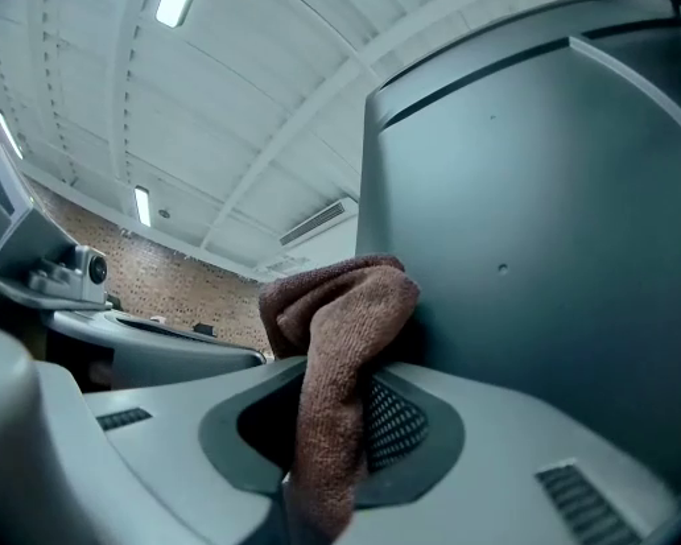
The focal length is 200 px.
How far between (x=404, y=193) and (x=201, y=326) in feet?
12.25

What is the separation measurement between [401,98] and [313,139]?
1756 millimetres

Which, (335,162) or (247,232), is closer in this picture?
(335,162)

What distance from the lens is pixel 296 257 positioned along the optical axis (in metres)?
3.44

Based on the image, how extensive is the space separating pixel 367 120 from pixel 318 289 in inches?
11.23

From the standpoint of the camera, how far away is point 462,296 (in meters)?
0.09

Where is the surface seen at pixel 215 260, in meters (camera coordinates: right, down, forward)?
(-2.654, -0.216, 3.812)

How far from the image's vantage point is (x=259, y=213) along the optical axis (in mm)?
2728

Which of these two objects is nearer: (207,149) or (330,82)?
(330,82)

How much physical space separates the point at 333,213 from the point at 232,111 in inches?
56.58

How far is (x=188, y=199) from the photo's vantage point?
2401mm

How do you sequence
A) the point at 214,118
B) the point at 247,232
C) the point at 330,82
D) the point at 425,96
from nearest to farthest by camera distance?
the point at 425,96 < the point at 330,82 < the point at 214,118 < the point at 247,232

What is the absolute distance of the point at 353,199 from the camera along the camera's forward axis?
91.22 inches

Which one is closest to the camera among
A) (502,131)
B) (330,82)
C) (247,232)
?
(502,131)

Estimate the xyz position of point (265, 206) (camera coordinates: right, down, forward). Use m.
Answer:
(-1.049, -0.914, 2.578)

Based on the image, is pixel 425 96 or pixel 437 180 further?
pixel 425 96

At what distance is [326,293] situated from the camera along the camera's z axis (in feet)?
0.34

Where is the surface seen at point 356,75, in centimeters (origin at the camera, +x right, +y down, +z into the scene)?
(11.2, -129.7, 95.3)

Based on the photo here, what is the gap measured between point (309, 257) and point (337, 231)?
1.02 m

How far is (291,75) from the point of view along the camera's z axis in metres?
1.05

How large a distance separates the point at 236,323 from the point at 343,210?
3.39m

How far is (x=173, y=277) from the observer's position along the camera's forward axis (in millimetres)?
3142

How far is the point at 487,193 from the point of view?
94 millimetres
